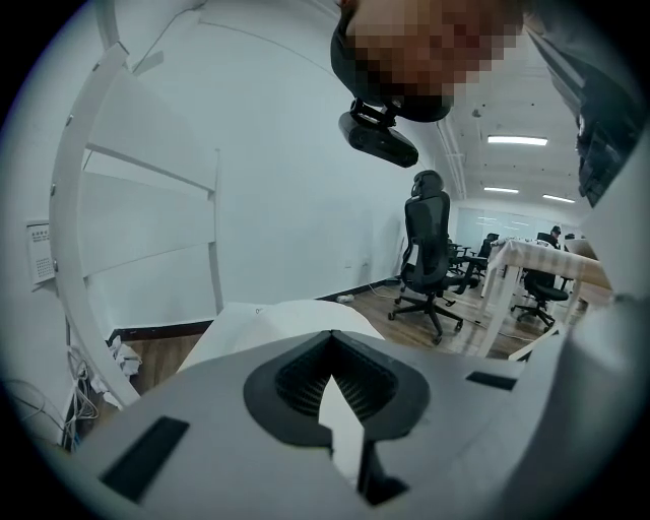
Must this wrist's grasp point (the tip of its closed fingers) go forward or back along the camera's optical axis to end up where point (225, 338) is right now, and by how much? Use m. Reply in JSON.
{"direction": "forward", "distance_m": 0.155}

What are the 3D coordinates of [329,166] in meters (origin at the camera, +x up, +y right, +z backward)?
(0.685, 0.016, -1.029)

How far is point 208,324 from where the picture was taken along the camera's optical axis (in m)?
0.722

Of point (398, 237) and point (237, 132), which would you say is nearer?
point (237, 132)

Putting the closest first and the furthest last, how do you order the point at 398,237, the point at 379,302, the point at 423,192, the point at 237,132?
the point at 237,132 → the point at 423,192 → the point at 379,302 → the point at 398,237

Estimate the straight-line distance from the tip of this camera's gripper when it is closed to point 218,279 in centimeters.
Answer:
38.0

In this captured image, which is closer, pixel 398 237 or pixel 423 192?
pixel 423 192

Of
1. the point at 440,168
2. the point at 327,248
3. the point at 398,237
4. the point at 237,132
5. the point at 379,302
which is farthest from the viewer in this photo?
the point at 440,168

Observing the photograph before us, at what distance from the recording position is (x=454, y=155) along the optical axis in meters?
2.228

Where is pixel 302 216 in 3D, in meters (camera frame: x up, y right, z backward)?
(0.281, -0.167, -0.992)

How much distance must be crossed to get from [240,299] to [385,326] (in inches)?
39.39

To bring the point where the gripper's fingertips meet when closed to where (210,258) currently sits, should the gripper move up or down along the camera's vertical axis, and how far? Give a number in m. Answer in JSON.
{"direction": "up", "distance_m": 0.055}

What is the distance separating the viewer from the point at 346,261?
1.366 meters

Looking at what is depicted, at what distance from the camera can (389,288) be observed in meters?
1.776

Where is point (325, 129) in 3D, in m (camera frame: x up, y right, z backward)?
(0.951, -0.014, -0.929)

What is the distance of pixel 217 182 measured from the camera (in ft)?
1.009

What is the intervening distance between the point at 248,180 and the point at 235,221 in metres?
0.238

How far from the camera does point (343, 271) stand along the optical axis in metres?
1.367

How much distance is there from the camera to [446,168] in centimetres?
318.1

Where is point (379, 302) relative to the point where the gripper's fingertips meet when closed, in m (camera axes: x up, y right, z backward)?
(-0.367, 0.497, -1.310)

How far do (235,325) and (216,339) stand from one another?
0.190 feet

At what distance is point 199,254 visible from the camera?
0.647 meters

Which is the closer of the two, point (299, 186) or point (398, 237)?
point (299, 186)

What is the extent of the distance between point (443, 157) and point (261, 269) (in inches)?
184.22

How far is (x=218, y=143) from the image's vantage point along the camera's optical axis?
57.3cm

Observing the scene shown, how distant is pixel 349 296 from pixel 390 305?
1.327ft

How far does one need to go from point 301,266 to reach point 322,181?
0.629 m
